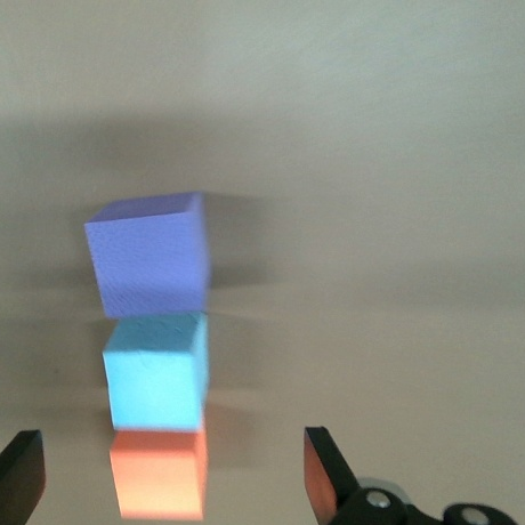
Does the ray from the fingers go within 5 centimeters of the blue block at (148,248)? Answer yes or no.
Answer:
no
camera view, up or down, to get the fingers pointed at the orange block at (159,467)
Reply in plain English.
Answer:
Go down.
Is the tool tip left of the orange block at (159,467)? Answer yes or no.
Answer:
no
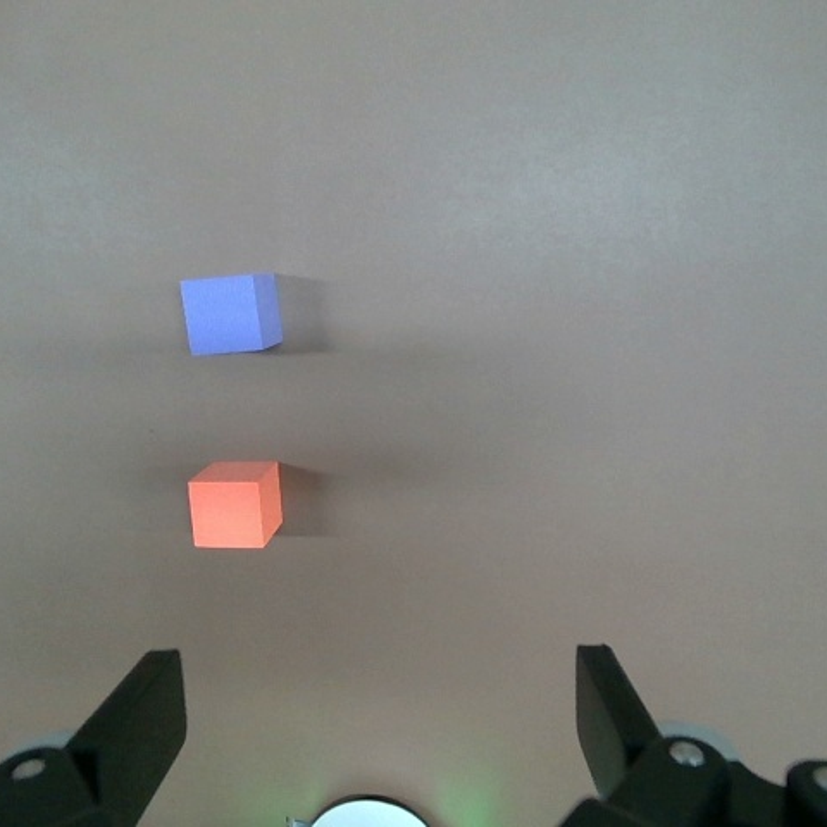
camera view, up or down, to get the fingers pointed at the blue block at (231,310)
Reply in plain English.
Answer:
Go up.
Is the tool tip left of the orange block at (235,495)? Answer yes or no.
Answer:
no
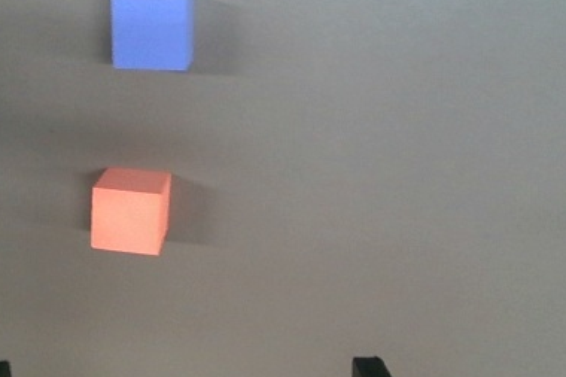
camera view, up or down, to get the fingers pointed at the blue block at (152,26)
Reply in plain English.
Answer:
Go up.
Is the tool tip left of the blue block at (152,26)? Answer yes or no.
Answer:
no
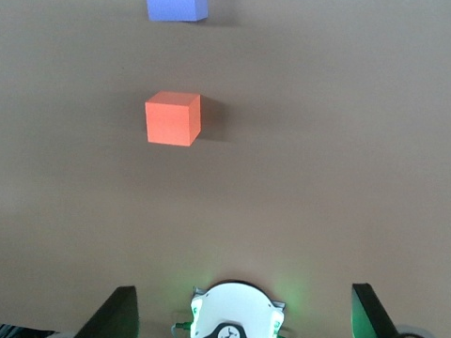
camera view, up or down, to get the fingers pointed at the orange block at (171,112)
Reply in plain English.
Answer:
Go up.
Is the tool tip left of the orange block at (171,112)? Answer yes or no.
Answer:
no
